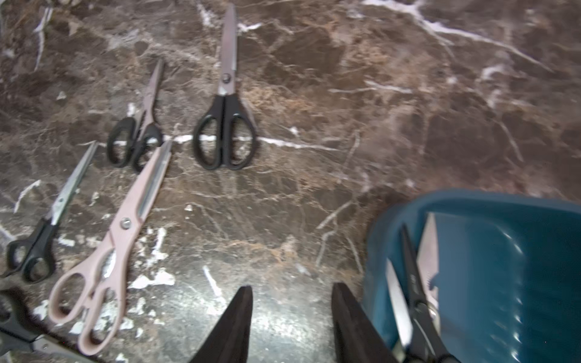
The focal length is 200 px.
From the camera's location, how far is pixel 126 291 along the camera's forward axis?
211 millimetres

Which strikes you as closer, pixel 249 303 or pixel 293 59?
pixel 249 303

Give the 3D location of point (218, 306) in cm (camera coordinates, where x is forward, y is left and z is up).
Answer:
(20.5, 6.9, -11.7)

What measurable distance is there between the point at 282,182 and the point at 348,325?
148mm

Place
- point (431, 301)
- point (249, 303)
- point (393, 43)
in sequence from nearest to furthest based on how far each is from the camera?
point (249, 303) → point (431, 301) → point (393, 43)

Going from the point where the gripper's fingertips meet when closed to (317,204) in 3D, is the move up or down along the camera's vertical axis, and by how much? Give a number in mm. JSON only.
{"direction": "up", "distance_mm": 29}

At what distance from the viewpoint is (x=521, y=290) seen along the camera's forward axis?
0.184m

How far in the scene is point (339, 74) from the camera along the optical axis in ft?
0.696

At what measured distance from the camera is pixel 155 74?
0.717ft

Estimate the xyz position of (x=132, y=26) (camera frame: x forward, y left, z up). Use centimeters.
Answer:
(22.8, 17.4, 16.3)

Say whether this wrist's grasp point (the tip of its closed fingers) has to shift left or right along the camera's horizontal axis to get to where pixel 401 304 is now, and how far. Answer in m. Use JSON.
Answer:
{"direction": "right", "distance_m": 0.098}

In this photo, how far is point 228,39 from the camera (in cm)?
21.9

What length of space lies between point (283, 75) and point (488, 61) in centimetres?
20.7

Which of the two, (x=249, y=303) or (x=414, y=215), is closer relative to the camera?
(x=249, y=303)

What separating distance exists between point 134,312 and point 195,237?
0.095 m

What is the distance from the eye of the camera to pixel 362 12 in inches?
8.46

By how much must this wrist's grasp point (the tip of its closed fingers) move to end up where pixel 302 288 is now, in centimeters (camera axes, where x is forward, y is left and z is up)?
(10.6, -1.4, -4.8)

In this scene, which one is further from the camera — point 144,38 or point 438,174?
point 144,38

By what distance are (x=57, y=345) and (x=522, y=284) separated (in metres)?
0.453

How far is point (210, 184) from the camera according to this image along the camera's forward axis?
213 mm

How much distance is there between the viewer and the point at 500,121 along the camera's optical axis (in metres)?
0.201

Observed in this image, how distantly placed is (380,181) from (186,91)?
22.2 cm

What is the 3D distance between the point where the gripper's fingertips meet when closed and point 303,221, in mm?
112

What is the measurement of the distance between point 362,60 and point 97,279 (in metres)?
0.346

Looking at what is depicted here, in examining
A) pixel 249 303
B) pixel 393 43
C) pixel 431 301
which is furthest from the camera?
pixel 393 43

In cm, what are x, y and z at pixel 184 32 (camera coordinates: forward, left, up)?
(22.4, 11.4, 15.3)

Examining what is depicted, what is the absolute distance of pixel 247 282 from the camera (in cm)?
20.4
